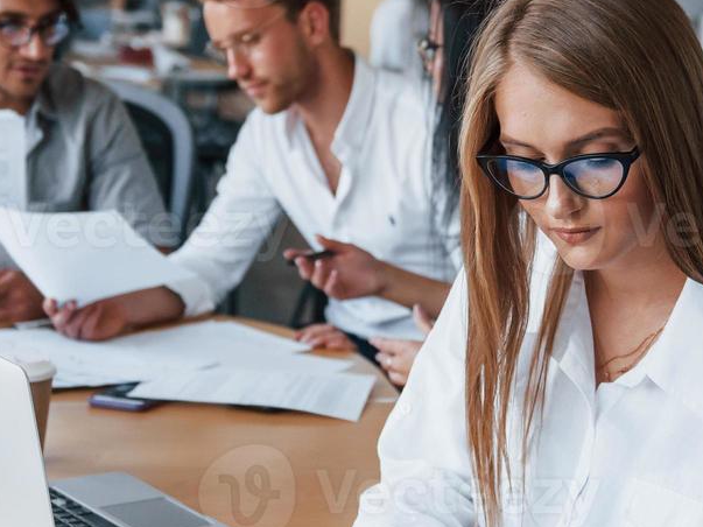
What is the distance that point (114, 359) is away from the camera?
2086 millimetres

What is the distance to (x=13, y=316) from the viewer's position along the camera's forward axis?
223 centimetres

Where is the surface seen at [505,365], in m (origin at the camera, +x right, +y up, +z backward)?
(0.14, -0.09, -1.36)

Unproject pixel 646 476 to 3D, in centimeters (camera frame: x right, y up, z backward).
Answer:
(26, -19, -128)

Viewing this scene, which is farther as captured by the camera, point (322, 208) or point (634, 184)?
point (322, 208)

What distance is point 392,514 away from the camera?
1.35 meters

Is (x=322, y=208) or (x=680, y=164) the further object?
(x=322, y=208)

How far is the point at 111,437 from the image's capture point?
69.6 inches

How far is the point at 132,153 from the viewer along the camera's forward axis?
108 inches

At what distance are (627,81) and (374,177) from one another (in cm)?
144

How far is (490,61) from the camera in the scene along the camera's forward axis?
133 centimetres

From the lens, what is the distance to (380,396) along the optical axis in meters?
1.99

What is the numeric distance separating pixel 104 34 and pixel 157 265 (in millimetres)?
1555

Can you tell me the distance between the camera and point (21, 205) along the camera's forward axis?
2298 millimetres

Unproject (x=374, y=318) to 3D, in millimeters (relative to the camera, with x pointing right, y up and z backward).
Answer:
(42, -100, -2650)

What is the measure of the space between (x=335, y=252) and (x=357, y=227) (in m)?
0.43

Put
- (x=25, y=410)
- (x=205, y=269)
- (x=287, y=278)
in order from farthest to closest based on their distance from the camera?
(x=287, y=278), (x=205, y=269), (x=25, y=410)

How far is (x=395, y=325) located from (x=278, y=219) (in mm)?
370

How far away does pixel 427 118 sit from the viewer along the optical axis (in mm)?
2577

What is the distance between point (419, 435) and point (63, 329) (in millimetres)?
899

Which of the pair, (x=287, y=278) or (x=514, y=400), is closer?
(x=514, y=400)

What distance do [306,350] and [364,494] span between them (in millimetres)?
806

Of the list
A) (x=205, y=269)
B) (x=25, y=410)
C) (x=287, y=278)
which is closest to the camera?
(x=25, y=410)
